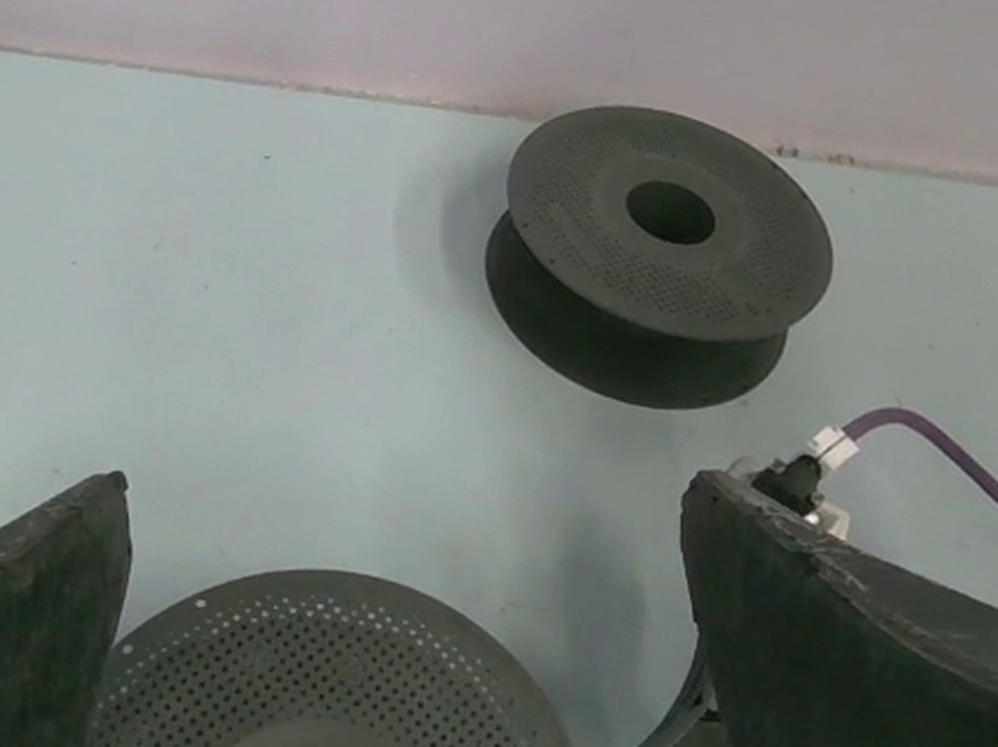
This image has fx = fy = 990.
Advising a photographer using on-camera flash on two matching objects: which risks being overexposed, the dark grey perforated spool at (304,660) or the big spool at (656,258)? the dark grey perforated spool
Which side of the big spool at (656,258) would I tap, left or right as seen in the image, to move it closer to the dark grey perforated spool at (304,660)? right
Would moving the gripper rightward in the image take it from the big spool at (656,258) toward the dark grey perforated spool at (304,660)? no
If the big spool at (656,258) and the dark grey perforated spool at (304,660) were towed in a line straight toward the camera, would the big spool at (656,258) be in front? no
